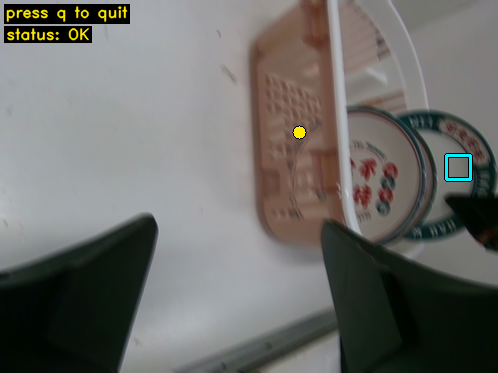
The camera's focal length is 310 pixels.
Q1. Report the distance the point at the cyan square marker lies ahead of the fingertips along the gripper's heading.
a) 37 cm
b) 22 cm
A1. b

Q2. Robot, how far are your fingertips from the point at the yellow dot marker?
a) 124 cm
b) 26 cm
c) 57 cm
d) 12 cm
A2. b

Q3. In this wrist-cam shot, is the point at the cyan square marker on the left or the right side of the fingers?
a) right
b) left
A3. a

